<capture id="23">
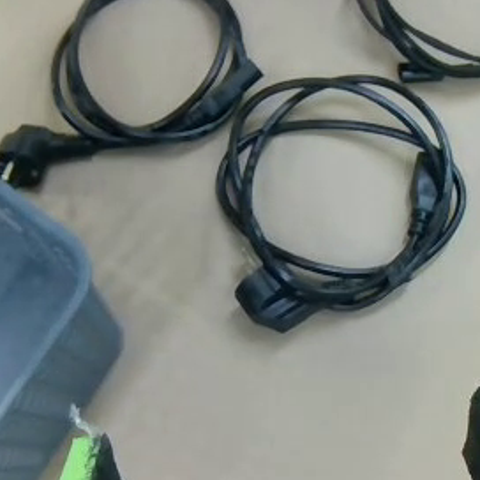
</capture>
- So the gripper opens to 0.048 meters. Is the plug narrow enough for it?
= yes
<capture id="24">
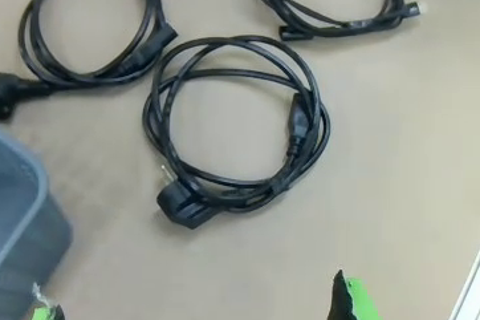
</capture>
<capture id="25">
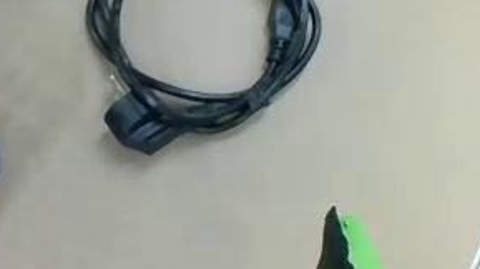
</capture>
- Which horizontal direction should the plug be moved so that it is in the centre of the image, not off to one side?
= right
